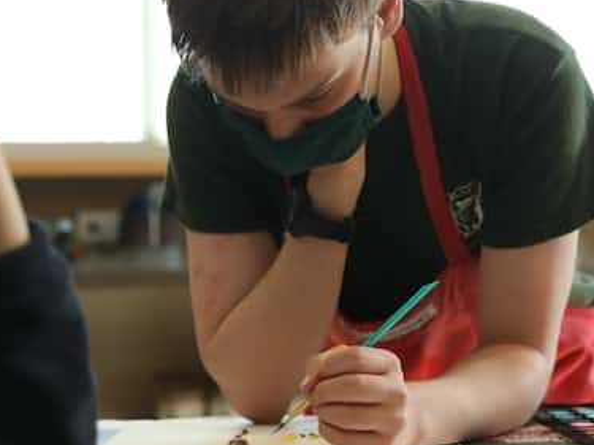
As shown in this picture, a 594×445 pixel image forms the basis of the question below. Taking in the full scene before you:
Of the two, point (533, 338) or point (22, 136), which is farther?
point (22, 136)

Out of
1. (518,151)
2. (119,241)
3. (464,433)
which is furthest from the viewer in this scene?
(119,241)

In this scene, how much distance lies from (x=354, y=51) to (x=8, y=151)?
2.12m

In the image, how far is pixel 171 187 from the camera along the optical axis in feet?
4.28

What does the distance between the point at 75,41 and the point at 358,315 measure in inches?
75.9

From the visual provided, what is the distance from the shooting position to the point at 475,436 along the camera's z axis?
988 mm

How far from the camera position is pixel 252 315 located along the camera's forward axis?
47.1 inches

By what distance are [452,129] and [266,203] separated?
0.24 m

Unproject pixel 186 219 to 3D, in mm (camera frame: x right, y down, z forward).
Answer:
(-133, -4, 1256)

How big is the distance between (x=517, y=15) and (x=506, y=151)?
184 mm

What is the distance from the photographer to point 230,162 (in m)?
1.22

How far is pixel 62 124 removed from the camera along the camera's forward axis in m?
3.02

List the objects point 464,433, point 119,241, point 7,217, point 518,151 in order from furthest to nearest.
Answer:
point 119,241, point 518,151, point 464,433, point 7,217

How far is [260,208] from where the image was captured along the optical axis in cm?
127

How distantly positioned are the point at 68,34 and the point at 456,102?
2.02m

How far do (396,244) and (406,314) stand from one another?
0.30 ft

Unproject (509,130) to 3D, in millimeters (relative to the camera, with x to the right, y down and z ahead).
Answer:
(243, -105, 1165)

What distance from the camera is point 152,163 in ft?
9.06

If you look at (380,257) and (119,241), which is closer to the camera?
(380,257)

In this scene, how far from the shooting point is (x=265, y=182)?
1.25 m

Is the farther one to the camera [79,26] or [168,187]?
[79,26]

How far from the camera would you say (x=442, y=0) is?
4.15 ft

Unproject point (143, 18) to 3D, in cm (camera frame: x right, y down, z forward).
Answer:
(-44, -58, 300)
